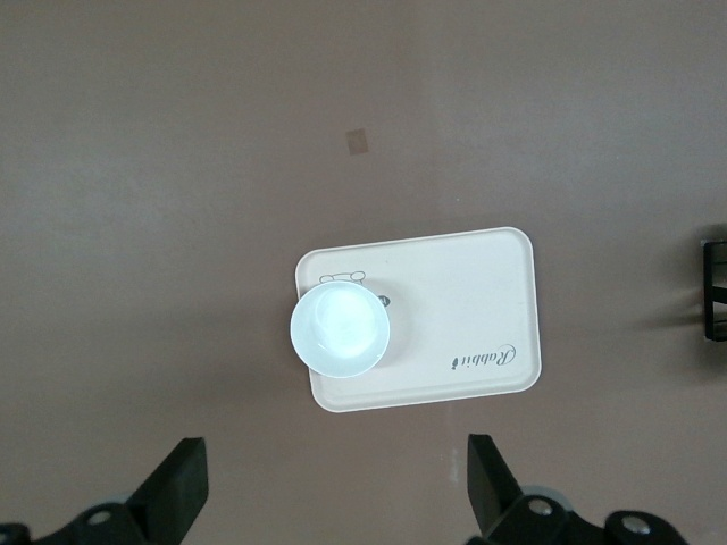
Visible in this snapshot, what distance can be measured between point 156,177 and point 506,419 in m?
0.56

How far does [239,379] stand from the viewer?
1.945ft

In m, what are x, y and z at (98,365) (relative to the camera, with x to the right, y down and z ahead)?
(-0.365, 0.119, 0.593)

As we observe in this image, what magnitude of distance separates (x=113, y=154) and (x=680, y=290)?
0.76 m

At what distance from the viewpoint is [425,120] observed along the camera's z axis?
54.9 cm

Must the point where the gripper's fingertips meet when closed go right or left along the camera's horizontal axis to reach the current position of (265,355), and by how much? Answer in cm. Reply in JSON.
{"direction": "left", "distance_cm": 12.6}

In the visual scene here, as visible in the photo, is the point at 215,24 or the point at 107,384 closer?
the point at 215,24

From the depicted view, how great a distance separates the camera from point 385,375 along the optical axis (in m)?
0.59

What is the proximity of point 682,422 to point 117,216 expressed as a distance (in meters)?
0.80

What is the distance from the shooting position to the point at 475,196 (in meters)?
0.56

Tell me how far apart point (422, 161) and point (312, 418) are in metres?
0.37

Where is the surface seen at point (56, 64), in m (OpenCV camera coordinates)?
(-0.388, -0.267, 0.545)

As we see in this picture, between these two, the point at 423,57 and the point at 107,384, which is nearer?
the point at 423,57

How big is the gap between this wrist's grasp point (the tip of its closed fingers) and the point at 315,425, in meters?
0.46

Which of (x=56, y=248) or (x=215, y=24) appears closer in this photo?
(x=215, y=24)

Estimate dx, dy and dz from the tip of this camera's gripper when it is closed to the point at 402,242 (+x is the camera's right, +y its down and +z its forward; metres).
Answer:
(0.056, -0.107, 0.402)

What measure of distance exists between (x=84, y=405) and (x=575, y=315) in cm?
67.5

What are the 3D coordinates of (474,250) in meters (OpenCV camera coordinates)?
(0.138, -0.035, 0.567)

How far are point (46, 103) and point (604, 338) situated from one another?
2.566 ft

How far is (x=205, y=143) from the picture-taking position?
555 millimetres

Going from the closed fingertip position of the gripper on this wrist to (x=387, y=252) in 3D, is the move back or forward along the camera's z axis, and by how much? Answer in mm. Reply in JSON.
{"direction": "forward", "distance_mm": 404}

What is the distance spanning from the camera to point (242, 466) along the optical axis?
23.92 inches

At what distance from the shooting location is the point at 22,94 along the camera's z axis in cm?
55.1

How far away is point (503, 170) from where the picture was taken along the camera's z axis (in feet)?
1.82

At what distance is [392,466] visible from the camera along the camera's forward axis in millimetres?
605
